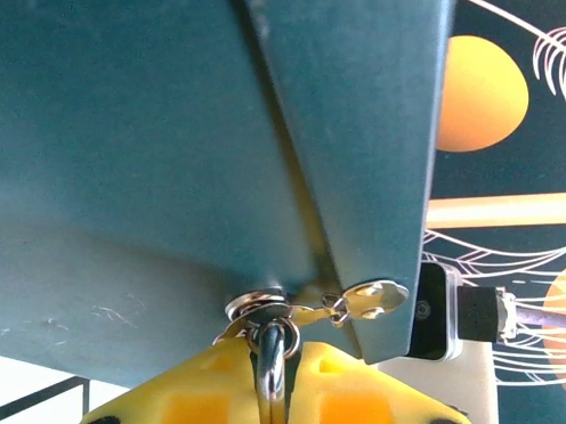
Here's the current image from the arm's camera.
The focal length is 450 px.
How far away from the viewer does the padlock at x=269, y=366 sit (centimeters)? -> About 7.4 centimeters
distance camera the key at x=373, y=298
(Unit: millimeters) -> About 85 millimeters
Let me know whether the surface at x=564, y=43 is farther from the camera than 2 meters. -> No
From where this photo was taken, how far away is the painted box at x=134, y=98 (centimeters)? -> About 4.2 centimeters
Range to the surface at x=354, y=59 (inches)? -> About 1.6 inches
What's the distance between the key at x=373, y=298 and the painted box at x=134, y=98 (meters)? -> About 0.060 meters
